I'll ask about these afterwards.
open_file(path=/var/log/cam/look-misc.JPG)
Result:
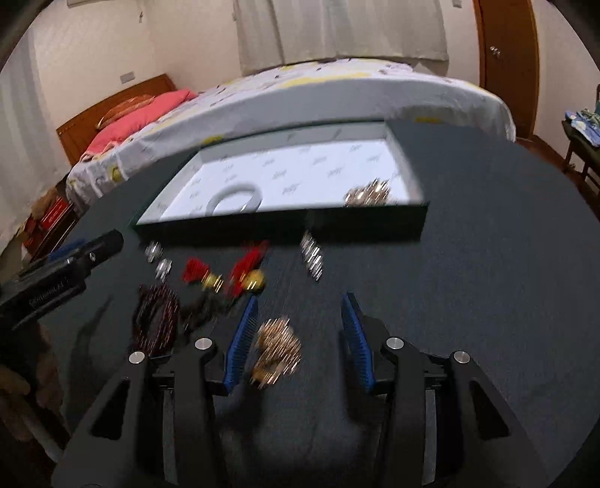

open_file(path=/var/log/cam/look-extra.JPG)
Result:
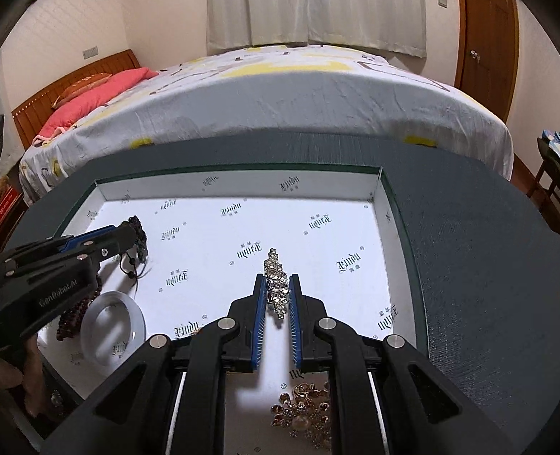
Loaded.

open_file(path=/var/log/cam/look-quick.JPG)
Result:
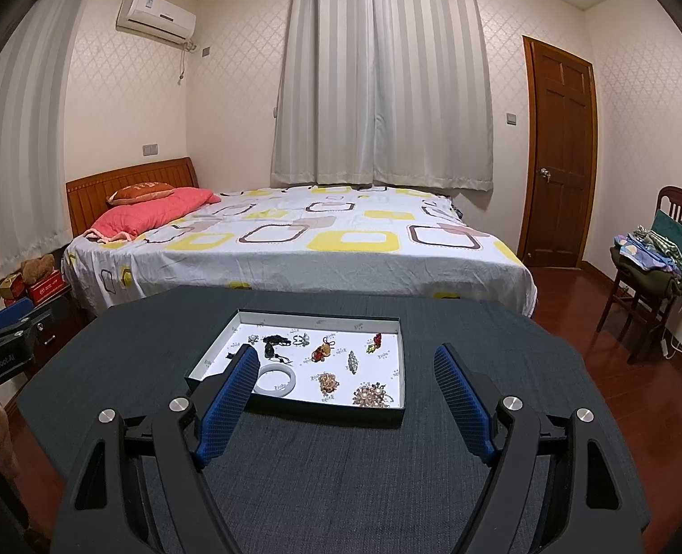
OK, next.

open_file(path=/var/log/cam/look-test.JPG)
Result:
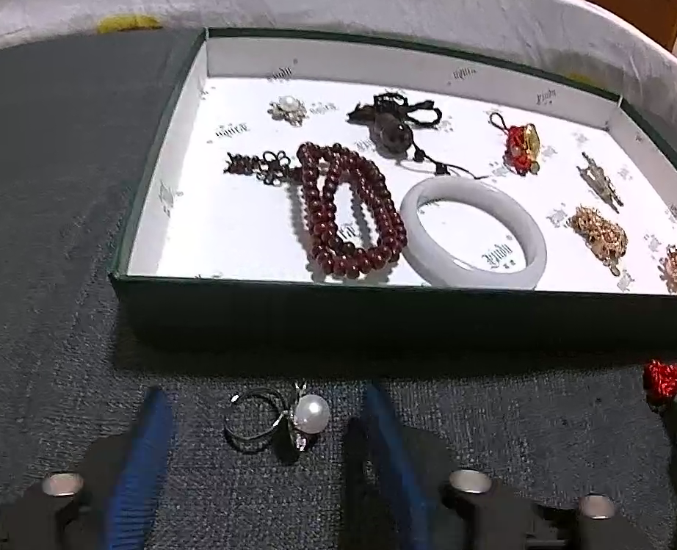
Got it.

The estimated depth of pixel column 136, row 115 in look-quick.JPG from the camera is 54 inches.
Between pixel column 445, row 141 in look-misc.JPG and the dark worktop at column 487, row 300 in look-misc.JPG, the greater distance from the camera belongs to pixel column 445, row 141 in look-misc.JPG.
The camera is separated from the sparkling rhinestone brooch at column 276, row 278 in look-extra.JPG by 5 inches.
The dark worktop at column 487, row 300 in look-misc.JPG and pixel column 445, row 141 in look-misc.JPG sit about 12 inches from each other.
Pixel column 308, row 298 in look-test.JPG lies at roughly 5 inches from the camera.
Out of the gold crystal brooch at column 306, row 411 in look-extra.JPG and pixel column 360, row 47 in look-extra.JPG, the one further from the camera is pixel column 360, row 47 in look-extra.JPG.
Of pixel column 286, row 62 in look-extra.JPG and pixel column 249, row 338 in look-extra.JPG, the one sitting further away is pixel column 286, row 62 in look-extra.JPG.
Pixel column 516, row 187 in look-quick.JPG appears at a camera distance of 71 inches.
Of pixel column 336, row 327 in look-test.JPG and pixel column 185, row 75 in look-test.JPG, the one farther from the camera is pixel column 185, row 75 in look-test.JPG.
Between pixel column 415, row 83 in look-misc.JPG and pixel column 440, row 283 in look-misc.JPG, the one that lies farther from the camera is pixel column 415, row 83 in look-misc.JPG.
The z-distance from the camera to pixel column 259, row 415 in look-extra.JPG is 3 inches.
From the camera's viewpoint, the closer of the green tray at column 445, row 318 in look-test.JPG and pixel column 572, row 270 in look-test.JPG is the green tray at column 445, row 318 in look-test.JPG.
